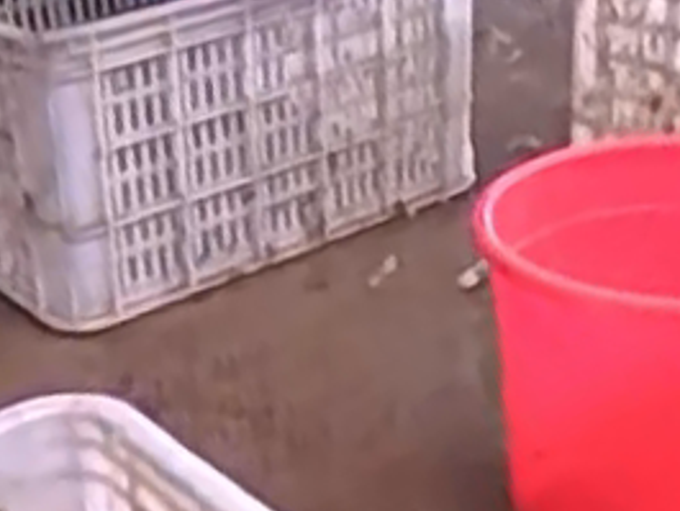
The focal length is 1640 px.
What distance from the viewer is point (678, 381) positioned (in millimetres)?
1029

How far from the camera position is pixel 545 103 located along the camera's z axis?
2.242 m

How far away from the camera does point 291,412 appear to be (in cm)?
156.4

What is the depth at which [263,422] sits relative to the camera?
1.562 metres

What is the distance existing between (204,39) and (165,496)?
0.800m

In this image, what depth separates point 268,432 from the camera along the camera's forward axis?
155.8 centimetres

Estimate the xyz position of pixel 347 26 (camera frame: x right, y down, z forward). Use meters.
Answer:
(0.007, -0.227, 1.641)

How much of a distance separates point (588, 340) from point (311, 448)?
56.6cm

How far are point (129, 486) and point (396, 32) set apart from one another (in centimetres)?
93.4

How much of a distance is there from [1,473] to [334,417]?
770 mm

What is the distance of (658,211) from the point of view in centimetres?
120.5

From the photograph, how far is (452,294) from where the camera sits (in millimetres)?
1618

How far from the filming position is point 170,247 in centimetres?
156.9

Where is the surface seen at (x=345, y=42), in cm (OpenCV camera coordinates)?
(0.5, -21.2, 164.9)

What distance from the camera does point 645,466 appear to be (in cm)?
106.5

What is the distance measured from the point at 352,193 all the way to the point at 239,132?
164mm

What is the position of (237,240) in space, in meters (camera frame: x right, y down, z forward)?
(-0.101, -0.015, 1.612)

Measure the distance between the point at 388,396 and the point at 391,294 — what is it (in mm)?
110
